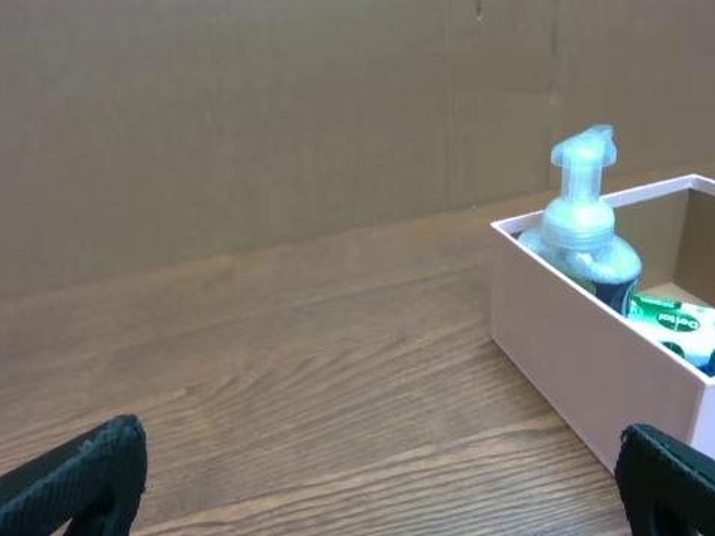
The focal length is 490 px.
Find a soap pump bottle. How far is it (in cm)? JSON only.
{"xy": [577, 243], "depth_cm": 28.8}
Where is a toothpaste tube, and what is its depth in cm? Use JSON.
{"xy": [688, 326], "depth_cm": 33.7}
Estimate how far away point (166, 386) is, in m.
0.393
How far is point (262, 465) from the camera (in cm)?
31.1
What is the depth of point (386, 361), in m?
0.390
